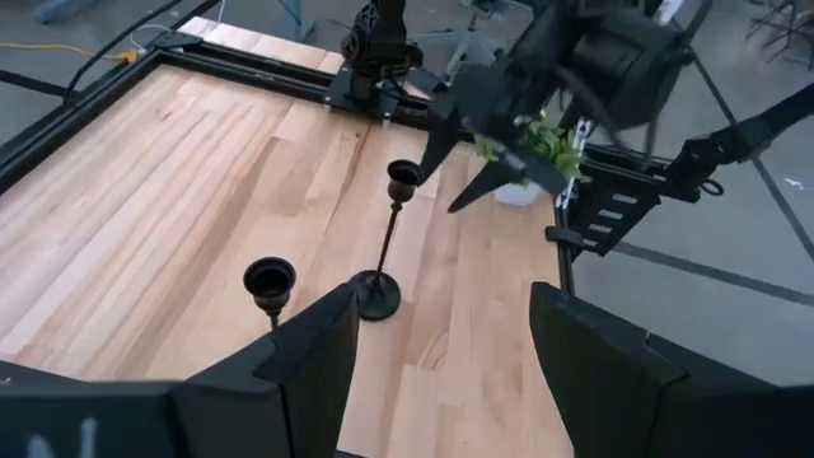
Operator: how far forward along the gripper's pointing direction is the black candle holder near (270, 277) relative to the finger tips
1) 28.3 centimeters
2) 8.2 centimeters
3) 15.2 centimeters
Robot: 3)
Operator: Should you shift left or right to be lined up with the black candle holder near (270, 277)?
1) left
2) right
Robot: 1)
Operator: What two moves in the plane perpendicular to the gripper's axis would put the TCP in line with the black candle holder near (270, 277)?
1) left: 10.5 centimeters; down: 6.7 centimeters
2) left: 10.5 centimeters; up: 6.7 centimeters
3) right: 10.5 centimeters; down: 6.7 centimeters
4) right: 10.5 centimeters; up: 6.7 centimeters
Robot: 1)
